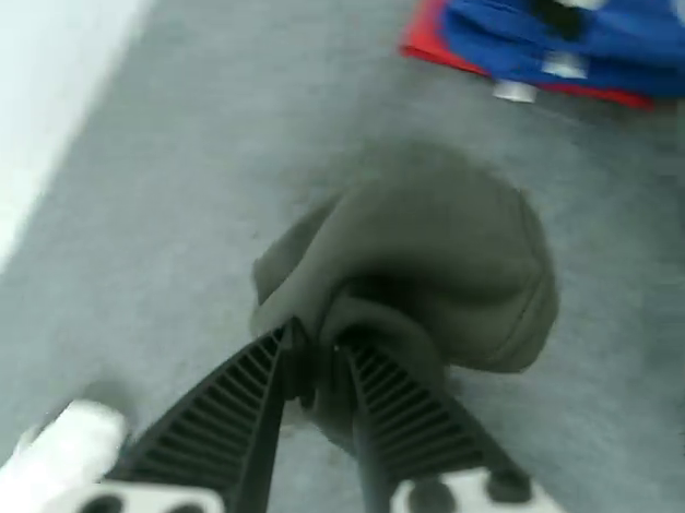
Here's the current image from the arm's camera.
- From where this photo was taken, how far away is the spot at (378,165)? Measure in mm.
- approx. 353 mm
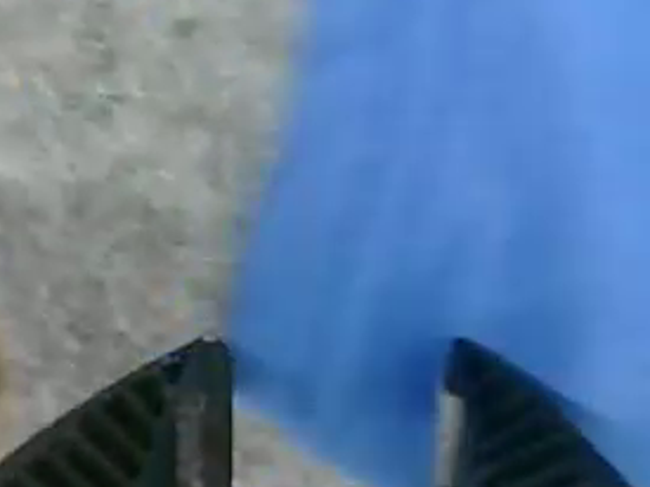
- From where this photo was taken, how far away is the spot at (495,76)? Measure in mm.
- approx. 117 mm
